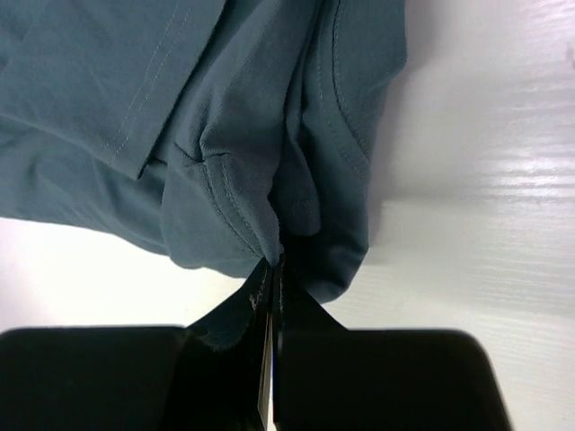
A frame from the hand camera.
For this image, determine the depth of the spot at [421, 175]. About 15.0cm from the camera.
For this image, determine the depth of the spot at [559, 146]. About 12.5cm from the camera.
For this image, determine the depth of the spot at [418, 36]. About 12.7cm from the camera.
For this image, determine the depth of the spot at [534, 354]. About 16.8cm from the camera.
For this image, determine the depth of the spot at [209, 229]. About 14.6cm from the camera.
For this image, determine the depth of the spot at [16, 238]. About 33.7cm from the camera.
